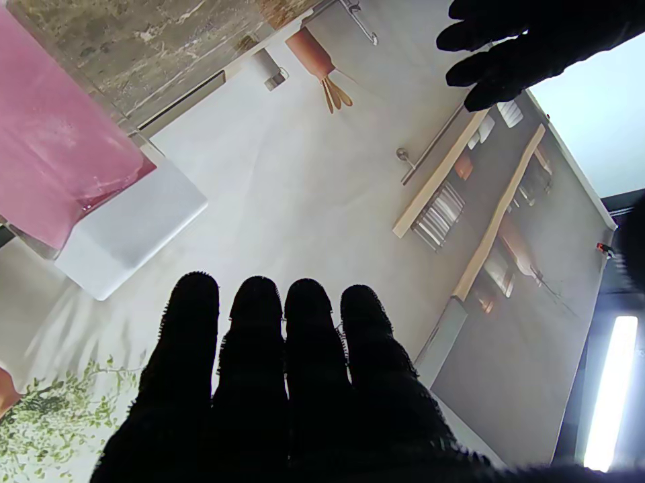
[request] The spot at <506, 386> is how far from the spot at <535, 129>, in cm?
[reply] 74.8
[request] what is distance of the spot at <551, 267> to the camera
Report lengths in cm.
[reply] 96.6
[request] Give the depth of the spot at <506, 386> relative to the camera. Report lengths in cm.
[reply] 79.3
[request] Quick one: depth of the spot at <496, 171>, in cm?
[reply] 94.3
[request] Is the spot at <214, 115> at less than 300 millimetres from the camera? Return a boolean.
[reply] False
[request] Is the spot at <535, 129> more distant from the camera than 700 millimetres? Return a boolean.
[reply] True
